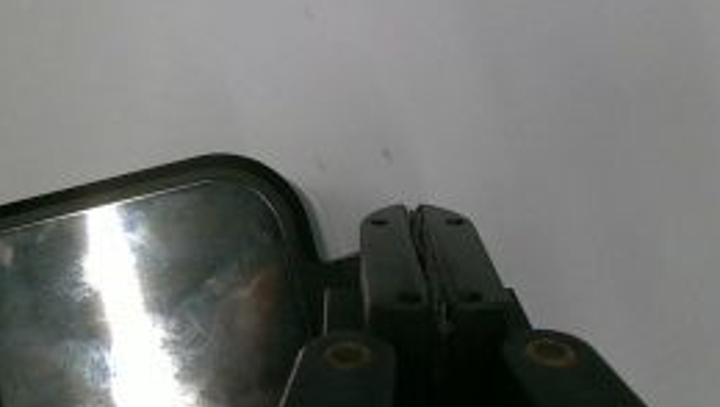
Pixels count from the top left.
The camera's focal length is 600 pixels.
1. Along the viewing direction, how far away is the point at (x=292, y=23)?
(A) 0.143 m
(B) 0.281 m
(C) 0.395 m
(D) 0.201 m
D
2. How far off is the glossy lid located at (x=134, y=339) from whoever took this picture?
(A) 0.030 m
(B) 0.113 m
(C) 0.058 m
B
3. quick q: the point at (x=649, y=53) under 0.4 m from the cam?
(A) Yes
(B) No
A
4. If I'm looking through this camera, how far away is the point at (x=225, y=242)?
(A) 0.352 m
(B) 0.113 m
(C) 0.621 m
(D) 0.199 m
B
